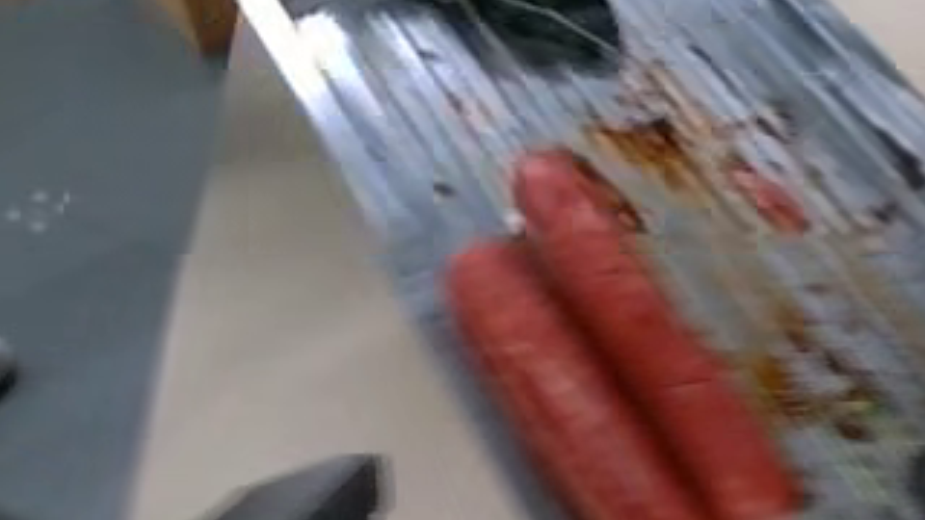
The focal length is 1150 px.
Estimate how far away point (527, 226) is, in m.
0.241
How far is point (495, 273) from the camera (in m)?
0.228
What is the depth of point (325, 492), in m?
0.089
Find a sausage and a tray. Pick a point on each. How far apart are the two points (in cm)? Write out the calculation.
Sausage: pixel (550, 385), depth ~ 21.3 cm
Tray: pixel (923, 319), depth ~ 24.9 cm
Offset across the image ~ 8.1 cm
Depth offset = 24.9 - 21.3 = 3.6 cm
Distance = sqrt(offset across the image**2 + depth offset**2) = sqrt(8.1**2 + 3.6**2) = 8.9 cm
